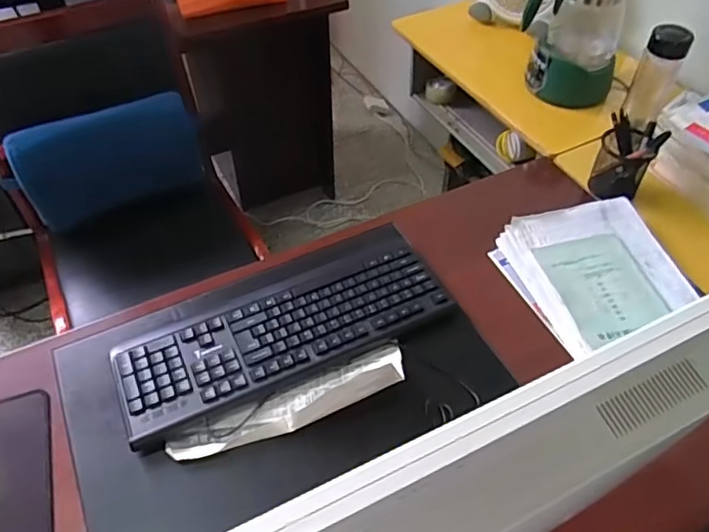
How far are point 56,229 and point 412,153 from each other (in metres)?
1.361

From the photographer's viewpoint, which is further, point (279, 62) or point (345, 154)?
point (345, 154)

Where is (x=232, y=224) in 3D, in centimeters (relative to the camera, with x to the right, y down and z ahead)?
(-28.5, -9.8, 135.5)

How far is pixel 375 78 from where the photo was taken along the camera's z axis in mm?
2592

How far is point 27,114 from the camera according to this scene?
123.0 cm

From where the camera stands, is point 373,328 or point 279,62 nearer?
point 373,328

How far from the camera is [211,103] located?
68.59 inches

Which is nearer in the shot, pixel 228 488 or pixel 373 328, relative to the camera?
pixel 228 488

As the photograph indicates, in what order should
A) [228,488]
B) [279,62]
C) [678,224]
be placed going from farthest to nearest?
[279,62] → [678,224] → [228,488]

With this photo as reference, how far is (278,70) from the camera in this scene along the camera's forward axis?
5.541 feet

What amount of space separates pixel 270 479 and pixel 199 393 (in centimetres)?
13.6

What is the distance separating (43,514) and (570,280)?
723 mm

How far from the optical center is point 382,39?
94.63 inches

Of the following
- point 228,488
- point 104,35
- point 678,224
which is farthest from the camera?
point 104,35

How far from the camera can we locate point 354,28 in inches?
102.04

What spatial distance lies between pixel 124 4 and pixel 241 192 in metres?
0.801

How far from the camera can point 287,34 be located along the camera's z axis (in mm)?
1611

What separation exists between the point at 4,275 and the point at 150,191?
2.259ft

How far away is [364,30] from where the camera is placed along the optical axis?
2.522 m

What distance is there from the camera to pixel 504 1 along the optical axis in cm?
131.8

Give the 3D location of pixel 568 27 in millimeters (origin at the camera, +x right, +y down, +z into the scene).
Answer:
(418, -463, 1094)

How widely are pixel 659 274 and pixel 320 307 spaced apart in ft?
1.665

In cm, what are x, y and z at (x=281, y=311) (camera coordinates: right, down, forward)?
(-9.9, 6.3, 79.2)
